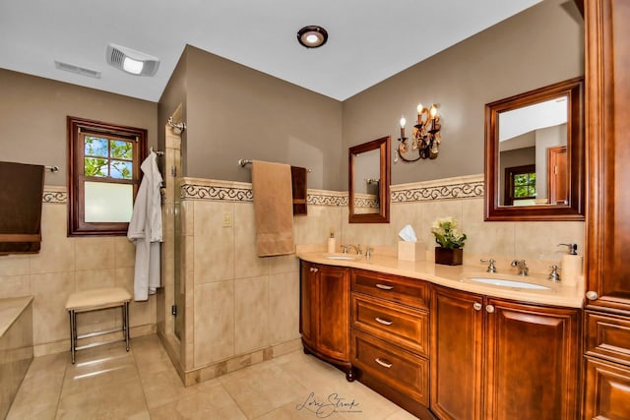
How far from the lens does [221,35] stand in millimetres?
2059

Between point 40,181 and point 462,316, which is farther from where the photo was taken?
point 40,181

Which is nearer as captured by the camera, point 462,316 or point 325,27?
point 462,316

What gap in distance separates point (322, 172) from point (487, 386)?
211 centimetres

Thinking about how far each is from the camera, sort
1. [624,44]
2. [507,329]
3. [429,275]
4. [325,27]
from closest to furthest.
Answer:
[624,44] < [507,329] < [429,275] < [325,27]

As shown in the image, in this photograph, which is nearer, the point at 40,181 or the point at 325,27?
the point at 325,27

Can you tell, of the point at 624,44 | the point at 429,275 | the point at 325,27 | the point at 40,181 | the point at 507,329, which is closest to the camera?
the point at 624,44

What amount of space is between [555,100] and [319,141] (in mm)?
1823

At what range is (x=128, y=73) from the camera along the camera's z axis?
2457mm

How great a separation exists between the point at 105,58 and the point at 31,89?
0.85 metres

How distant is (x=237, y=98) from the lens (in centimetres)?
239

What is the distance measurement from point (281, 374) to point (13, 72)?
3.34 m

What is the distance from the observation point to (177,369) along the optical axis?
2.30 m

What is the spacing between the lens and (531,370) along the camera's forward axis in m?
1.25

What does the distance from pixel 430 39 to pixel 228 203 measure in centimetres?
190

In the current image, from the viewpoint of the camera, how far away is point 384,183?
102 inches

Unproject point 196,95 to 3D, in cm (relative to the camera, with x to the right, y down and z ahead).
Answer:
(-88, -85, 219)

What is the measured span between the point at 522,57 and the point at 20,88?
12.6 feet

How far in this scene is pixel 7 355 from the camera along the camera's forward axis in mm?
1868

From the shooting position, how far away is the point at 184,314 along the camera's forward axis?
2127 millimetres

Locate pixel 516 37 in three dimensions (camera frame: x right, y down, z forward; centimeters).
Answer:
(124, -106, 182)

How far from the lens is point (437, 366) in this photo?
1601 millimetres

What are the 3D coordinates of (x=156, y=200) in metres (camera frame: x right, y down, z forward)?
(-1.41, -0.09, 2.62)
